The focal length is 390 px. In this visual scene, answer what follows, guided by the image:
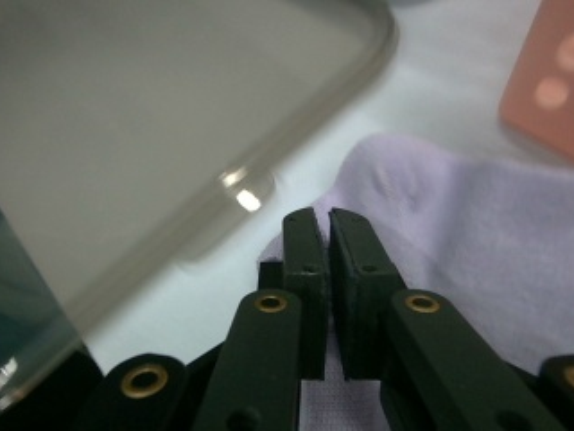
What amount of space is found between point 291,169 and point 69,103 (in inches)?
4.30

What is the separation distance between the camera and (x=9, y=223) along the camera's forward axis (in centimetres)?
14.5

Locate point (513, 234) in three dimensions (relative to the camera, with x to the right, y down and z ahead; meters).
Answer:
(0.046, 0.004, 0.078)

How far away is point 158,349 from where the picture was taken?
4.64 inches

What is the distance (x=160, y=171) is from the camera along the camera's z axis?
150mm

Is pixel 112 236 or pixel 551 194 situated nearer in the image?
pixel 551 194

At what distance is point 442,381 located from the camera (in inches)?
1.91

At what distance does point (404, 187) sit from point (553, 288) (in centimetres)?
4.0

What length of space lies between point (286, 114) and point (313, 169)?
29 mm

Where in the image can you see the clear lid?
(131,115)

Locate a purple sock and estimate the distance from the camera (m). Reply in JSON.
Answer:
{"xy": [490, 243], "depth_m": 0.079}

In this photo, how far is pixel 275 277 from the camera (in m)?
0.085

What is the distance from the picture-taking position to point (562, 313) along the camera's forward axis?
7.2cm

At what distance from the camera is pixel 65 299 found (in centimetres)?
12.8

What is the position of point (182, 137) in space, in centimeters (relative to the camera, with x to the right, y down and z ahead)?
(-4.2, -3.1, 15.7)

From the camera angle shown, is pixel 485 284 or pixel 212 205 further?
pixel 212 205

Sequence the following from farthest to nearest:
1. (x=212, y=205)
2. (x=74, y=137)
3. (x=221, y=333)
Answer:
(x=74, y=137), (x=212, y=205), (x=221, y=333)

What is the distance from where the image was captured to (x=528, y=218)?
77 millimetres

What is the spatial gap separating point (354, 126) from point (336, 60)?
1.46 inches
